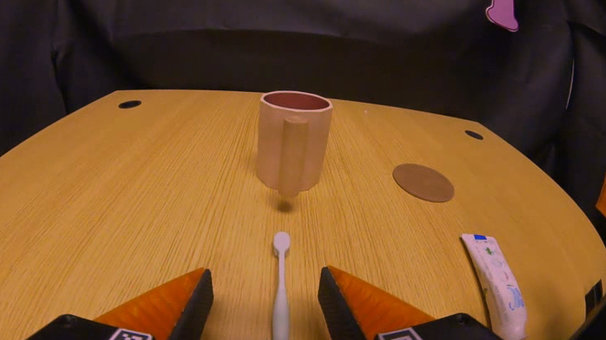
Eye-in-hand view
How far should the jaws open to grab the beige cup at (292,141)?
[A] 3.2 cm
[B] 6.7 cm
B

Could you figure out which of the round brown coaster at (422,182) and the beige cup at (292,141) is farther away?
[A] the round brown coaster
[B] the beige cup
A

